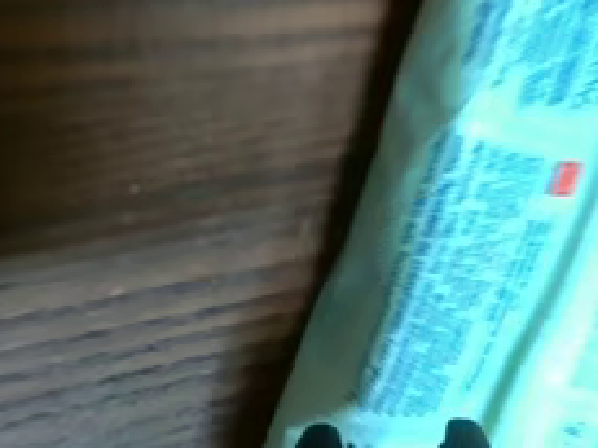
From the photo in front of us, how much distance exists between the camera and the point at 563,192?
11.3cm

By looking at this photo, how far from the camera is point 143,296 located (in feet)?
0.399

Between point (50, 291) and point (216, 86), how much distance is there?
1.38 inches

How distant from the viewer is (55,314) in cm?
11.8

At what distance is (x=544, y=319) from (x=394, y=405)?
0.98 inches

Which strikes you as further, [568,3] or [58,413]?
[58,413]

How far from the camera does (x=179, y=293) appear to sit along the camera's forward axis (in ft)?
0.405

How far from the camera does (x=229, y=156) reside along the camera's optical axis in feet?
0.390

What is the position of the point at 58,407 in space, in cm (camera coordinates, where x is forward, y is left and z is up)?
(12.3, 3.3, -2.5)

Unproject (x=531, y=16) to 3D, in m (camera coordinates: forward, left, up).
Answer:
(0.102, -0.029, 0.026)

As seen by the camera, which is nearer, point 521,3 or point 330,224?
point 521,3

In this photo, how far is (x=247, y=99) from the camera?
0.384 ft

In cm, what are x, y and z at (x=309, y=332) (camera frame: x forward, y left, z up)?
(12.9, -0.2, -1.6)

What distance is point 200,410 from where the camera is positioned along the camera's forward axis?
0.131 metres

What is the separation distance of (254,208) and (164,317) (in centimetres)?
2.0

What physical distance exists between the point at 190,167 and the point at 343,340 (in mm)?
33

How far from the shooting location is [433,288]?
0.371 feet

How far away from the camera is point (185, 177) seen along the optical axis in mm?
118

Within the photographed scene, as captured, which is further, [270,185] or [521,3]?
[270,185]

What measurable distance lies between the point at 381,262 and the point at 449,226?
0.036 ft
